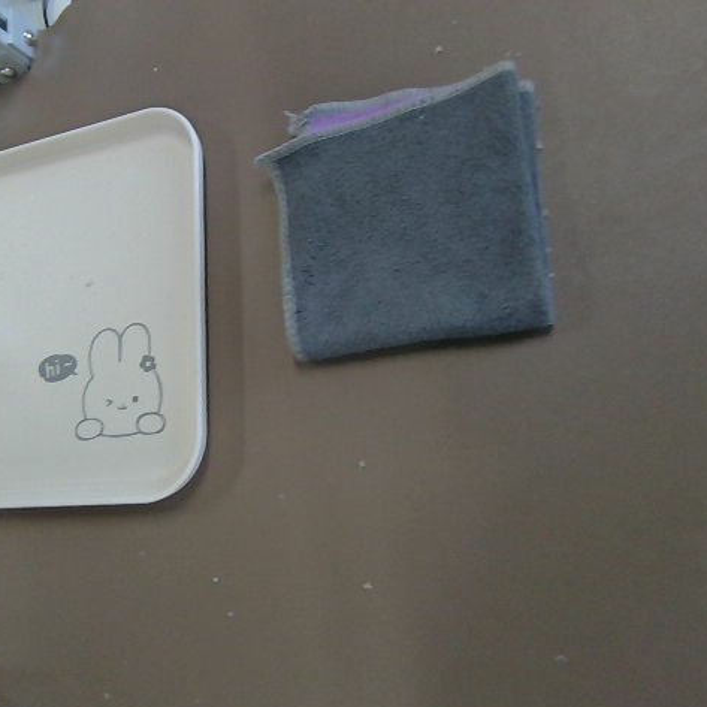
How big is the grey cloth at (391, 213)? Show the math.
Real size ≈ 12.5 cm
Opposite edges: (282, 228), (538, 194)
Size in the image = sqrt((538 - 282)^2 + (228 - 194)^2) = 258 px
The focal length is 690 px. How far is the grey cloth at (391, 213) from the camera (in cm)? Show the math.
Depth = focal length * real size / size in the image = 690 * 12.5 / 258 = 33.4 cm
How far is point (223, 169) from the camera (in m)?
0.387
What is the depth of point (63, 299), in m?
0.417
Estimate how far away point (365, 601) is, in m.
0.319
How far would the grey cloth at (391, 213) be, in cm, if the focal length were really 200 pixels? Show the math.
Depth = focal length * real size / size in the image = 200 * 12.5 / 258 = 9.7 cm
